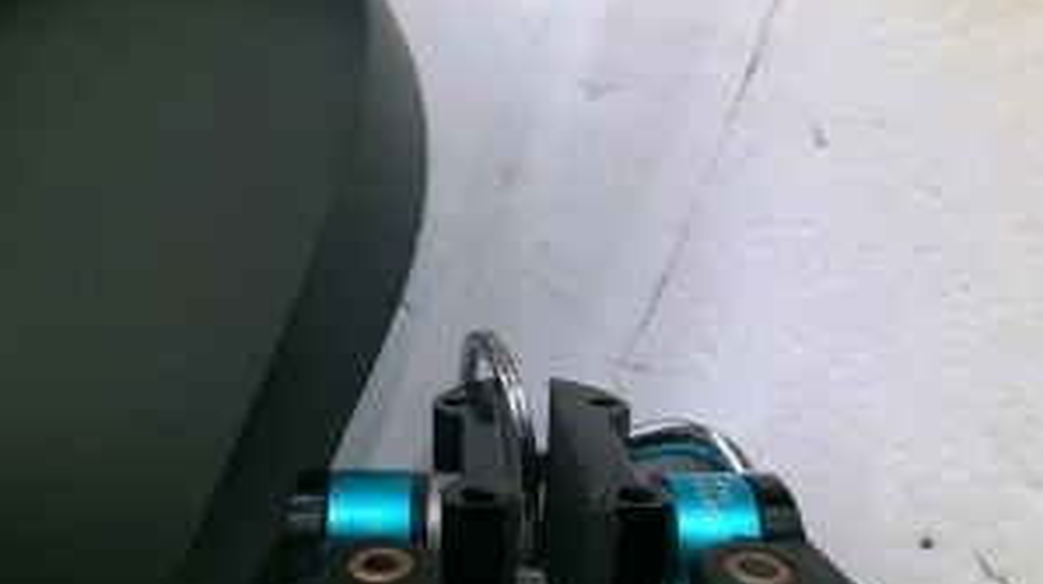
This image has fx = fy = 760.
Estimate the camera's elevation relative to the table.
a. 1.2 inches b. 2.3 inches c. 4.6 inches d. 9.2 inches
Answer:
c.
